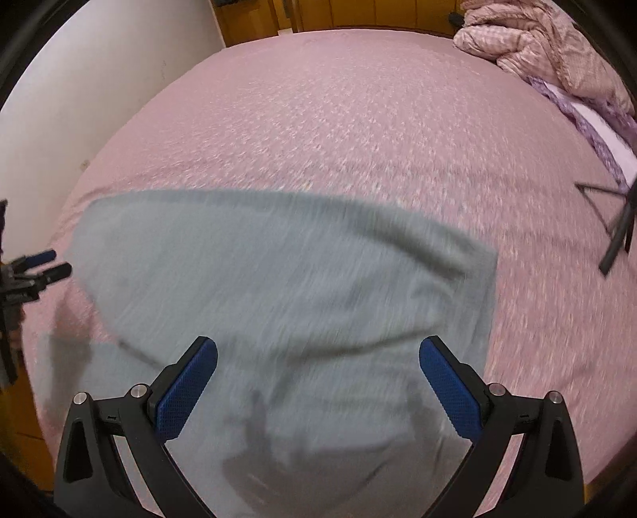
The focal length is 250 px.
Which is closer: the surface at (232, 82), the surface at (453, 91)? The surface at (453, 91).
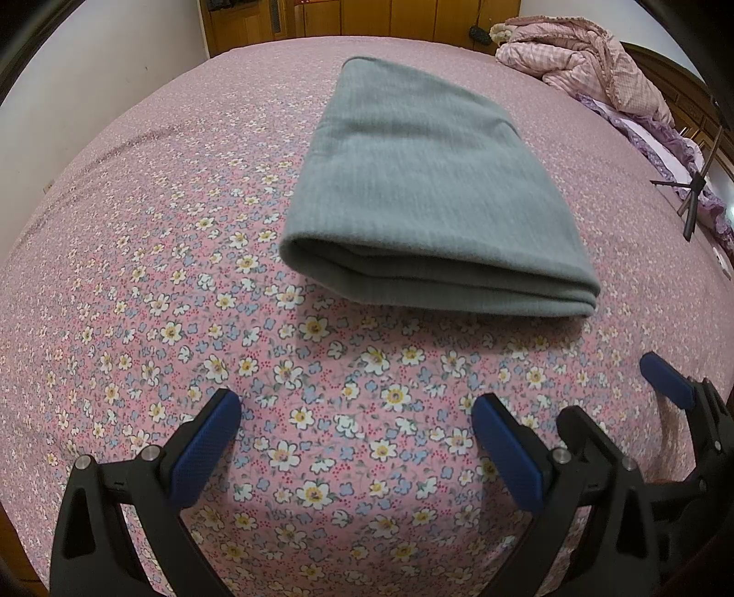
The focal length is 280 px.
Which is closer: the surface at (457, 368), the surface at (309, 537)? The surface at (309, 537).
